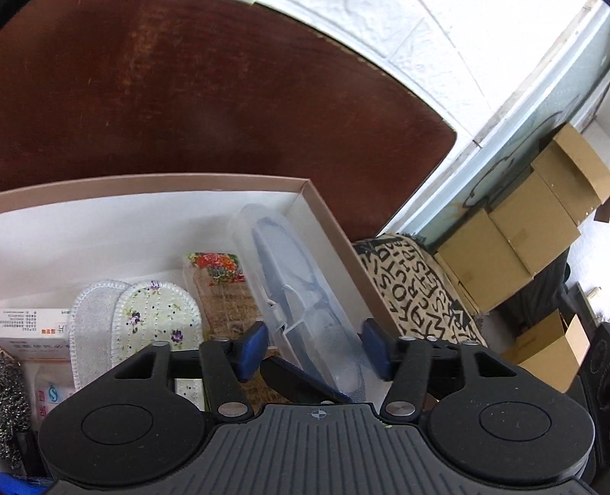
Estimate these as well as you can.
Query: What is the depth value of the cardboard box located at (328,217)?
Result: 22.7 cm.
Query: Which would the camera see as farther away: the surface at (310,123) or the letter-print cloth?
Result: The letter-print cloth.
